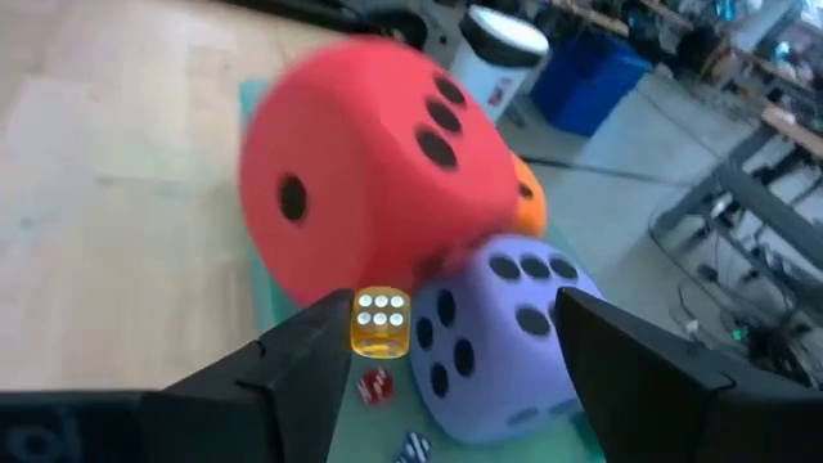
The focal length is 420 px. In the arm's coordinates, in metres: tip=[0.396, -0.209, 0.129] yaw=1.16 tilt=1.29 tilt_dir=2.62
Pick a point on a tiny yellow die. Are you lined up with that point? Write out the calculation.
Tiny yellow die: at (381, 320)
Where the gripper would land, going straight down: below the picture
Error right in the picture ~ -0.017 m
Error up in the picture ~ -0.003 m
Picture right, in the arm's axes = (cos(yaw), sin(yaw)) = (cos(1.16), sin(1.16)) = (0.399, 0.917)
Picture up, in the arm's axes = (-sin(yaw), cos(yaw)) = (-0.917, 0.399)
Move = error right * picture right + error up * picture up = -0.017 * (0.399, 0.917) + (-0.003) * (-0.917, 0.399) = (-0.004, -0.017) m
New position = tip + move = (0.396, -0.209) + (-0.004, -0.017) = (0.392, -0.226) m
Length of the move = sqrt((-0.004)**2 + (-0.017)**2) = 0.017 m
Lined up (within 0.02 m)? 0.017 < 0.02, so yes
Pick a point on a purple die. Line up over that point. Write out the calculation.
Purple die: at (495, 327)
Where the gripper would land, going straight down: below the picture
Error right in the picture ~ 0.042 m
Error up in the picture ~ 0.040 m
Picture right, in the arm's axes = (cos(yaw), sin(yaw)) = (cos(1.16), sin(1.16)) = (0.399, 0.917)
Picture up, in the arm's axes = (-sin(yaw), cos(yaw)) = (-0.917, 0.399)
Move = error right * picture right + error up * picture up = 0.042 * (0.399, 0.917) + 0.040 * (-0.917, 0.399) = (-0.020, 0.054) m
New position = tip + move = (0.396, -0.209) + (-0.020, 0.054) = (0.376, -0.155) m
Length of the move = sqrt((-0.020)**2 + 0.054**2) = 0.058 m
Lined up before the move (within 0.02 m)? 0.058 >= 0.02, so no
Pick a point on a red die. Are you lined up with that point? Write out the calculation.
Red die: at (367, 193)
Where the gripper would land, going straight down: below the picture
Error right in the picture ~ -0.029 m
Error up in the picture ~ 0.029 m
Picture right, in the arm's axes = (cos(yaw), sin(yaw)) = (cos(1.16), sin(1.16)) = (0.399, 0.917)
Picture up, in the arm's axes = (-sin(yaw), cos(yaw)) = (-0.917, 0.399)
Move = error right * picture right + error up * picture up = -0.029 * (0.399, 0.917) + 0.029 * (-0.917, 0.399) = (-0.038, -0.015) m
New position = tip + move = (0.396, -0.209) + (-0.038, -0.015) = (0.358, -0.224) m
Length of the move = sqrt((-0.038)**2 + (-0.015)**2) = 0.041 m
Lined up (within 0.02 m)? 0.041 >= 0.02, so no
